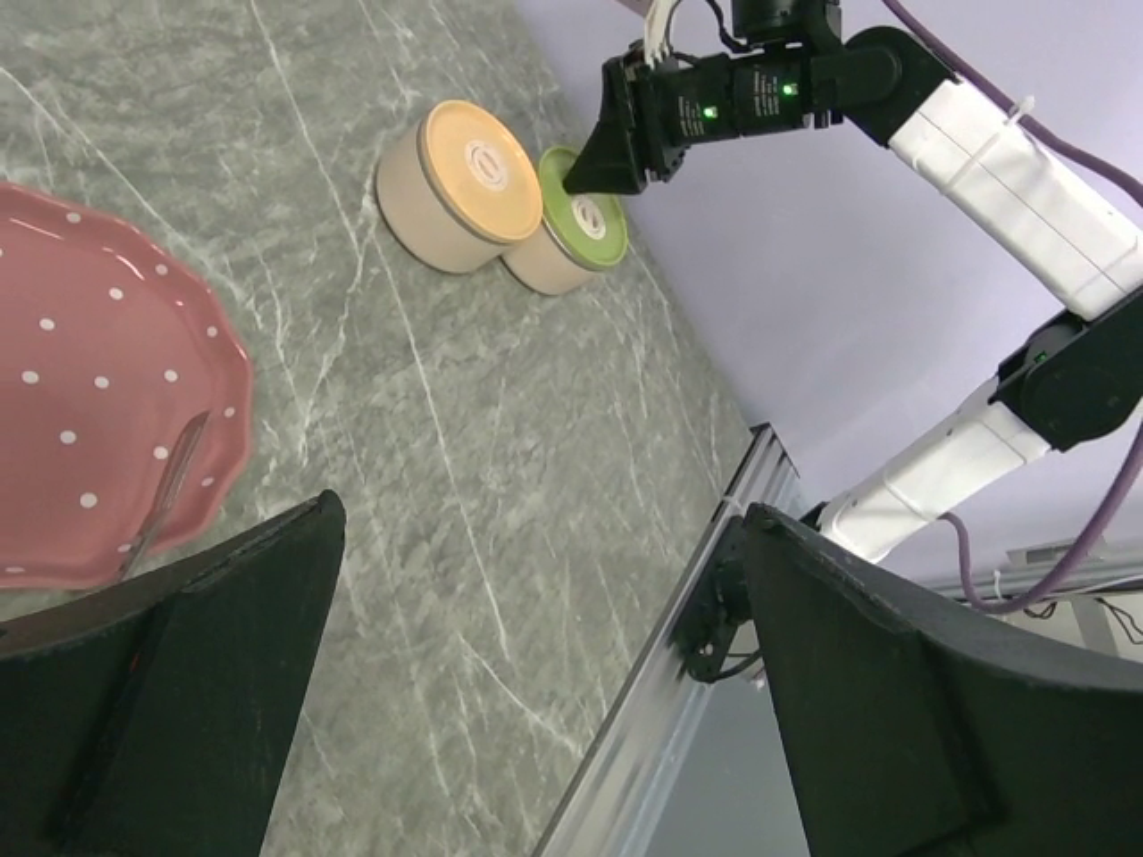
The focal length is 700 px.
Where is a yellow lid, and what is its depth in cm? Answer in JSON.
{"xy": [477, 168], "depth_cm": 52.8}
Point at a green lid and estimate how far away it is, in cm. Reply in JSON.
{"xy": [590, 224], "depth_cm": 62.0}
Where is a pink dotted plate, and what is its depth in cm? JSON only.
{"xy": [120, 347], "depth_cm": 36.1}
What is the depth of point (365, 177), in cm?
53.5
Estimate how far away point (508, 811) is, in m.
0.467
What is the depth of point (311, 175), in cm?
49.7
